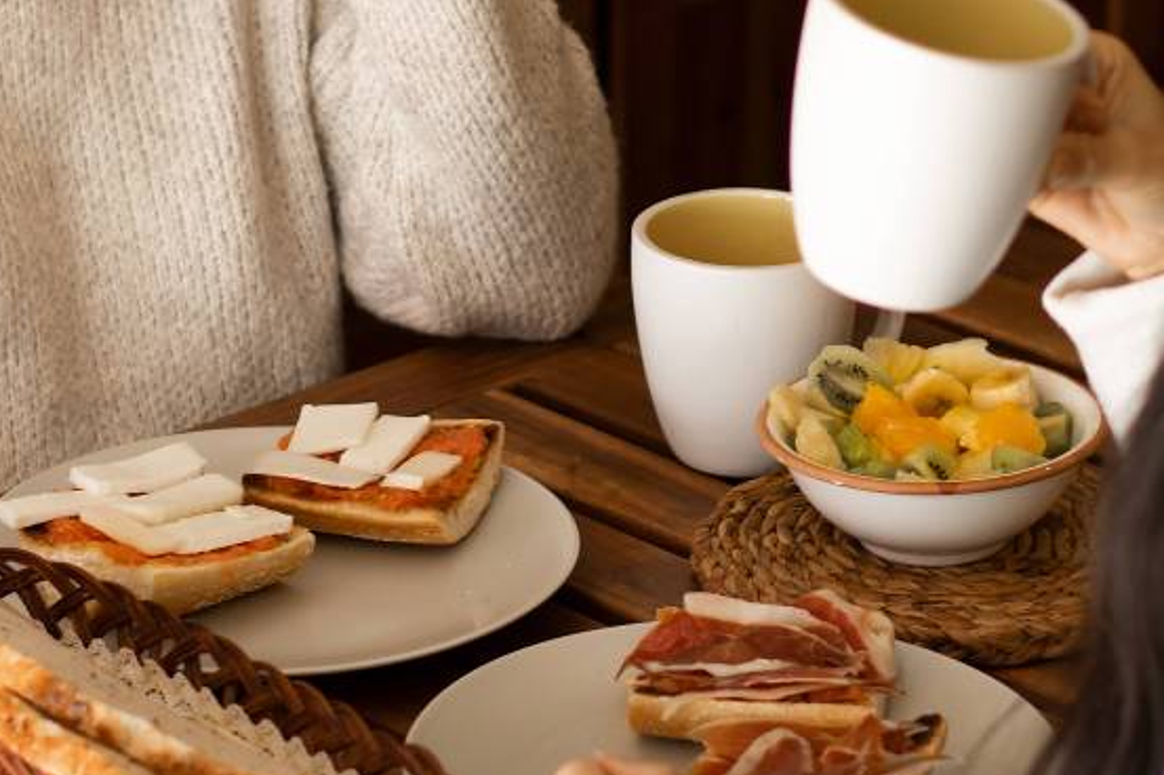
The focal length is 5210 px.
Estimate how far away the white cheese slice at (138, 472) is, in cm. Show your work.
Endpoints: (75, 489), (203, 456)
Real size ≈ 5.3 cm
Size in the image = √((203 − 75)² + (489 − 456)²) = 132 px
Depth = focal length × real size ÷ size in the image = 5210 × 5.3 ÷ 132 = 209.2 cm
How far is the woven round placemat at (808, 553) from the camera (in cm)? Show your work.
Endpoints: (692, 574), (1086, 568)
Real size ≈ 15.7 cm
Size in the image = √((1086 − 692)² + (574 − 568)²) = 394 px
Depth = focal length × real size ÷ size in the image = 5210 × 15.7 ÷ 394 = 207.6 cm
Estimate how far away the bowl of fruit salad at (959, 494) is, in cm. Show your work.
Endpoints: (757, 434), (1106, 434)
Real size ≈ 14.0 cm
Size in the image = 1106 − 757 = 349 px
Depth = focal length × real size ÷ size in the image = 5210 × 14.0 ÷ 349 = 209.0 cm
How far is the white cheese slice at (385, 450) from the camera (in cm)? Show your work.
Endpoints: (359, 473), (423, 415)
Real size ≈ 3.6 cm
Size in the image = √((423 − 359)² + (473 − 415)²) = 86 px
Depth = focal length × real size ÷ size in the image = 5210 × 3.6 ÷ 86 = 218.1 cm
